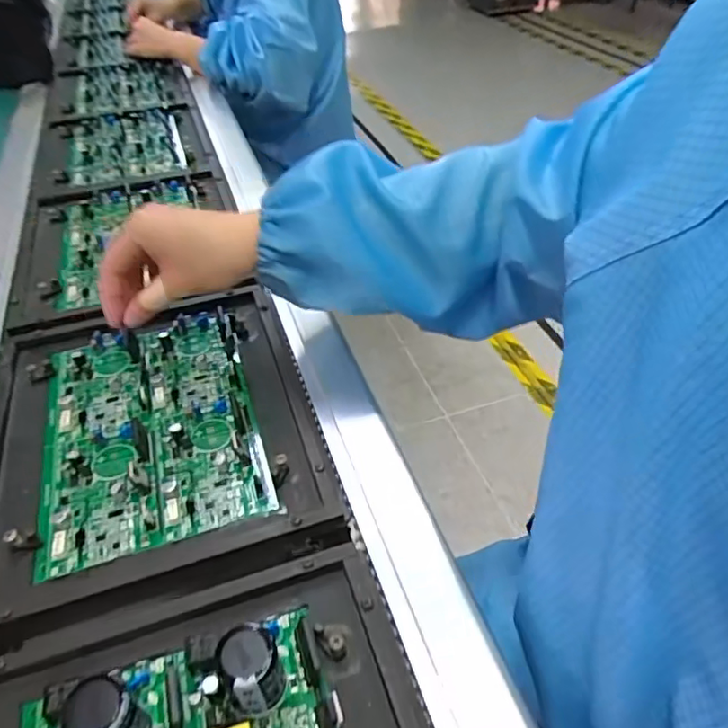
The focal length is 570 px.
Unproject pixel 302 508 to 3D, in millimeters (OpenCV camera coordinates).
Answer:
(-41, 97, 383)

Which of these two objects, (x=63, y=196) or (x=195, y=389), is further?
(x=63, y=196)

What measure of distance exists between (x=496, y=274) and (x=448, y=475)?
93.0 centimetres

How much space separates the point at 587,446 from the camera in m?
0.287

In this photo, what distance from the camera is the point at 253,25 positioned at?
950mm

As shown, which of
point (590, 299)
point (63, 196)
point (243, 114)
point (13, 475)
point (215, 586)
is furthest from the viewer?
point (243, 114)

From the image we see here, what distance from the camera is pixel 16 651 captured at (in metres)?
0.308

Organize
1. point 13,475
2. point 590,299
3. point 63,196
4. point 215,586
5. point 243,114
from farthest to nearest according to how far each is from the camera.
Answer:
point 243,114, point 63,196, point 13,475, point 215,586, point 590,299

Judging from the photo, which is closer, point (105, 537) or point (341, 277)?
point (105, 537)

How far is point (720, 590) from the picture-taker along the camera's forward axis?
0.239 m

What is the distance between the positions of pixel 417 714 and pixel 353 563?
86 mm

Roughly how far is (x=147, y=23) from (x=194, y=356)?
842 mm

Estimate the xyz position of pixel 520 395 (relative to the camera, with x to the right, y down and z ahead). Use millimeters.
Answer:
(407, 80, 1477)

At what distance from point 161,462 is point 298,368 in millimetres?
134

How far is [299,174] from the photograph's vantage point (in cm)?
40.3

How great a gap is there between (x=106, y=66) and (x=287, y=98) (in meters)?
0.348

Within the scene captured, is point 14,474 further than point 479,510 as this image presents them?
No

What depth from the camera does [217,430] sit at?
43.0cm

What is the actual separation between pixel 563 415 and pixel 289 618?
0.625 feet

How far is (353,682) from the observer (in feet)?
0.990

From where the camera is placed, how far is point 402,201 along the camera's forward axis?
41.7cm

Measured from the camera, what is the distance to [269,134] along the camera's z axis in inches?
47.91

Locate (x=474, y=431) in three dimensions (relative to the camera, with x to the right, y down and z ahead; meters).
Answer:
(0.273, 0.167, 1.403)
